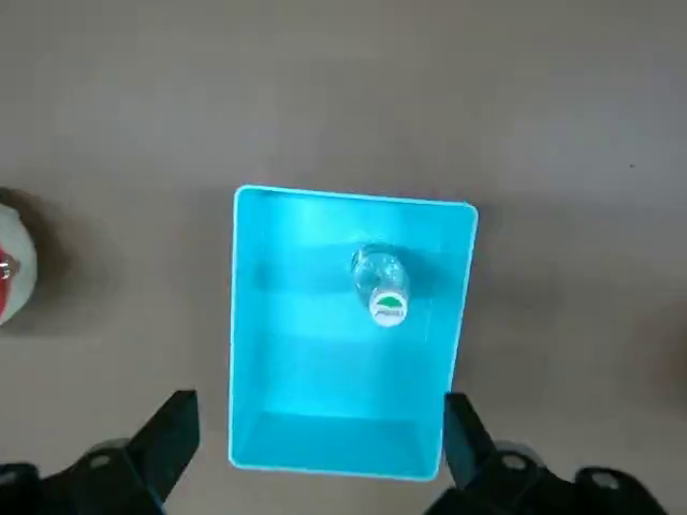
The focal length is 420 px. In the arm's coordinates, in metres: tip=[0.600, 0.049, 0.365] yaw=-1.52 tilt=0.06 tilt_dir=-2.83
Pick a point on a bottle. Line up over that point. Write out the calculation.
Bottle: pixel (381, 285)
Going straight down, the gripper lands at: (338, 248)
Error right in the picture ≈ 0.040 m
Error up in the picture ≈ -0.009 m
Picture right, in the arm's axes = (cos(yaw), sin(yaw)) = (cos(-1.52), sin(-1.52)) = (0.051, -0.999)
Picture up, in the arm's axes = (-sin(yaw), cos(yaw)) = (0.999, 0.051)
Move = error right × picture right + error up × picture up = 0.040 × (0.051, -0.999) + (-0.009) × (0.999, 0.051) = (-0.007, -0.040) m
Target = tip + move = (0.600, 0.049) + (-0.007, -0.040) = (0.593, 0.009) m
Length of the move = √((-0.007)² + (-0.040)²) = 0.041 m
Lined up before moving (within 0.02 m)? 0.041 ≥ 0.02, so no
